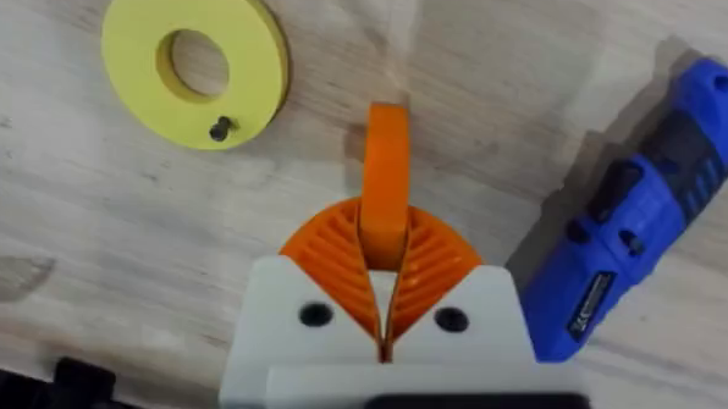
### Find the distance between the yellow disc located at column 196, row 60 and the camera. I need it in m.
0.23 m

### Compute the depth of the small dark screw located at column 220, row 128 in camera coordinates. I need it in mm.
223 mm

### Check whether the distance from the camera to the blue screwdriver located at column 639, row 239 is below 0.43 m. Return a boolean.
True

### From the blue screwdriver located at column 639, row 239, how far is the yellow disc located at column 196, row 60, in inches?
10 in

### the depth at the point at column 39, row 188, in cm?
28 cm

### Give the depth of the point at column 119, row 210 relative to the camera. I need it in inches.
11 in

